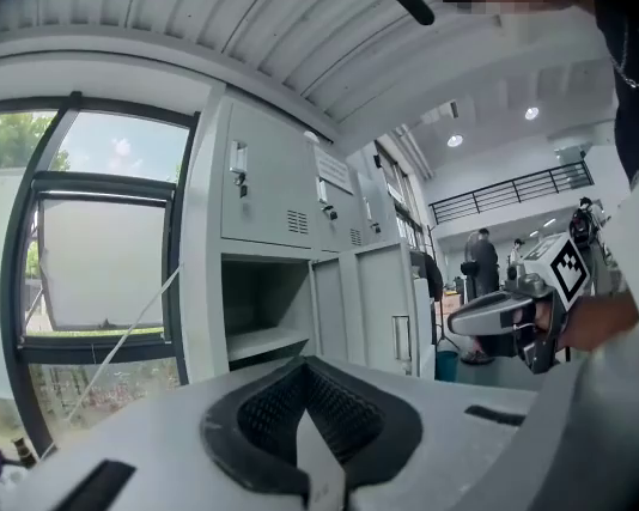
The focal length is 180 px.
Operator: Which is at less depth: the surface at (399, 342) or the surface at (409, 150)? Use a full sentence.
Robot: Comparing the surface at (399, 342) and the surface at (409, 150), the smaller distance from the camera belongs to the surface at (399, 342).
Operator: Please estimate how far the surface at (399, 342) lies from the surface at (263, 308). (Unit: cm) Use a full sentence.
Robot: Between the surface at (399, 342) and the surface at (263, 308), the distance is 52.4 cm.
Operator: closest to cam between the surface at (456, 272) and the surface at (163, 308)? Use a full sentence.
Robot: Between the surface at (163, 308) and the surface at (456, 272), the nearer to the camera turns out to be the surface at (163, 308).
Operator: From this vantage point, how far off is the surface at (263, 308)? (Unit: cm) Use a full sentence.
Robot: From where the picture was taken, the surface at (263, 308) is about 68.4 cm away.
Operator: Ranking the surface at (308, 285) and the surface at (156, 248) by distance from the camera, which comes out farther? Use a full sentence.
Robot: Of the surface at (308, 285) and the surface at (156, 248), the more remote from the camera is the surface at (156, 248).
Operator: Could you tell me how far apart the surface at (156, 248) and the surface at (308, 285) really are? (Unit: cm) Use a full sentence.
Robot: The straight-line distance between the surface at (156, 248) and the surface at (308, 285) is 92.5 cm.
